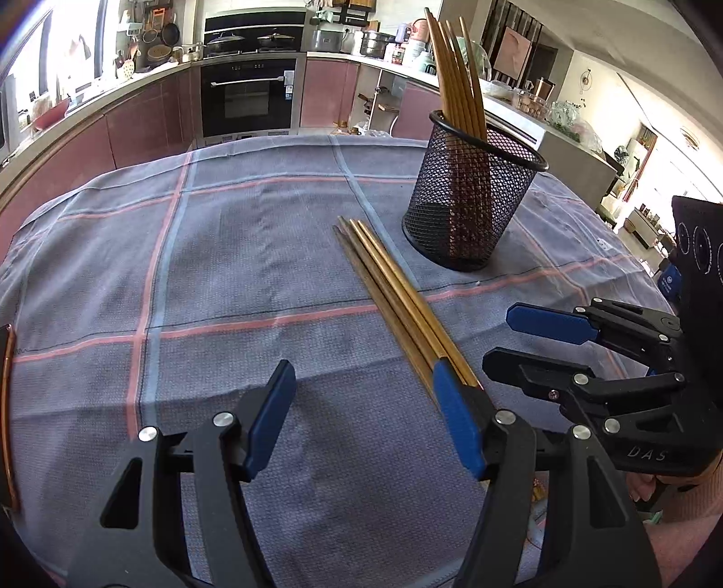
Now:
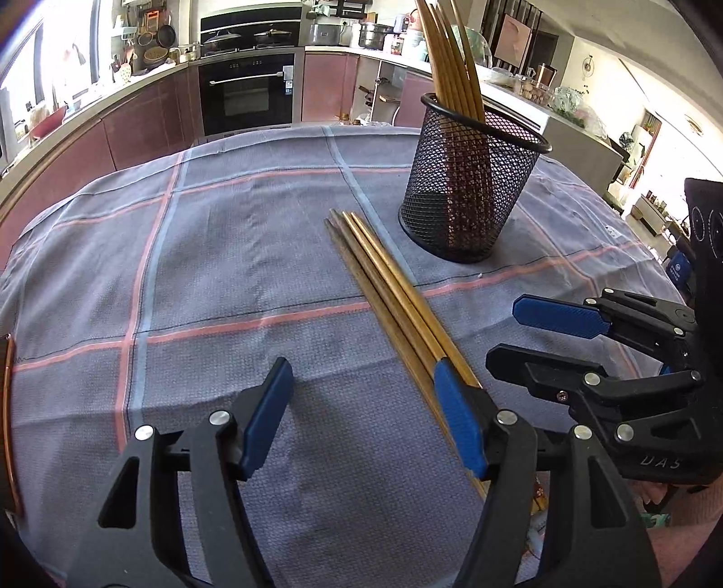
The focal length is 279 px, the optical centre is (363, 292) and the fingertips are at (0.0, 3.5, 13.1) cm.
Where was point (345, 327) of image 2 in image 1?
[354, 327]
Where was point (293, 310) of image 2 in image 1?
[306, 311]
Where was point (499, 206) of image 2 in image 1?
[497, 219]
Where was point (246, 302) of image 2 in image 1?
[260, 302]
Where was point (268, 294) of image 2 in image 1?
[281, 295]
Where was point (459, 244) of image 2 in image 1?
[459, 253]
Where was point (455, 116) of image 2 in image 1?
[460, 135]
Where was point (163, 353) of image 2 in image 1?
[177, 349]
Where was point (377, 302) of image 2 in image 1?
[383, 304]
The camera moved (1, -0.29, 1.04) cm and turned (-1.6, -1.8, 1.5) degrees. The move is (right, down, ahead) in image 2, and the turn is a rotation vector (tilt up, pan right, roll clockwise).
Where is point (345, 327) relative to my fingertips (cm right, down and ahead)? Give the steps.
Same point in image 1: (354, 327)
Lens distortion: small
Without the rotation = (354, 327) rotated by (1.6, 1.8, -1.5) degrees = (364, 319)
Disparity in x = 364 - 345 = 19 px
Pixels from centre = 364 - 363 = 1 px
Depth = (focal length · move right - pixels from centre · move ahead) / disparity = (279 · 1 - 1 · 1.04) / 19 = (279 - 1.04) / 19 = 277.96 / 19 = 14.6 cm
Right of the camera = (x - centre x) · depth / focal length = (345 - 363) · 14.6 / 279 = -0.9 cm
Down from the camera = (y - centre y) · depth / focal length = (327 - 292) · 14.6 / 279 = 1.8 cm
Offset = (right, down, depth) - fingertips = (-0.9, 1.8, 14.6) - (0.0, 3.5, 13.1) = (-0.9, -1.7, 1.5) cm
Would the fingertips close on that exact spot? no
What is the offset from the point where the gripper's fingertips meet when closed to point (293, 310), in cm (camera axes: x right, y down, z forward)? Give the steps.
Same point in image 1: (306, 311)
Lens distortion: small
Without the rotation = (306, 311) rotated by (1.6, 1.8, -1.5) degrees = (316, 304)
Disparity in x = 316 - 293 = 23 px
Pixels from centre = 316 - 363 = -47 px
Depth = (focal length · move right - pixels from centre · move ahead) / disparity = (279 · 1 - (-47) · 1.04) / 23 = (279 - (-48.88)) / 23 = 327.88 / 23 = 14.3 cm
Right of the camera = (x - centre x) · depth / focal length = (293 - 363) · 14.3 / 279 = -3.6 cm
Down from the camera = (y - centre y) · depth / focal length = (310 - 292) · 14.3 / 279 = 0.9 cm
Offset = (right, down, depth) - fingertips = (-3.6, 0.9, 14.3) - (0.0, 3.5, 13.1) = (-3.6, -2.6, 1.2) cm
Would the fingertips close on that exact spot? no
